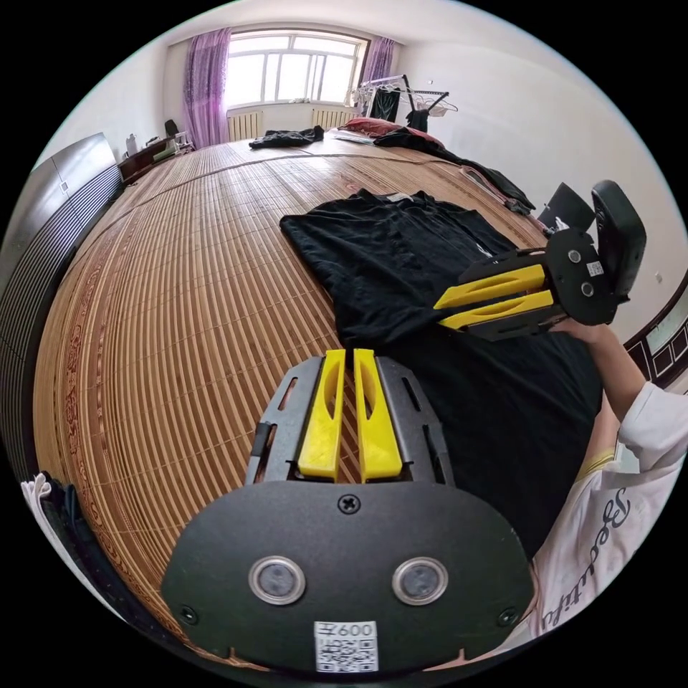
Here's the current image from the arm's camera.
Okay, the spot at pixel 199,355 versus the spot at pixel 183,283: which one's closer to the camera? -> Depth-wise, of the spot at pixel 199,355 and the spot at pixel 183,283, the nearer is the spot at pixel 199,355.
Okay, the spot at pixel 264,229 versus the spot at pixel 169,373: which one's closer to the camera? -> Depth-wise, of the spot at pixel 264,229 and the spot at pixel 169,373, the nearer is the spot at pixel 169,373.
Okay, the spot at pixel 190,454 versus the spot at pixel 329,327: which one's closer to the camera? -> Depth-wise, of the spot at pixel 190,454 and the spot at pixel 329,327, the nearer is the spot at pixel 190,454.
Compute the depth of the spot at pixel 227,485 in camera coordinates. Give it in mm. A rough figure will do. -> The spot at pixel 227,485 appears at a camera distance of 157 millimeters.
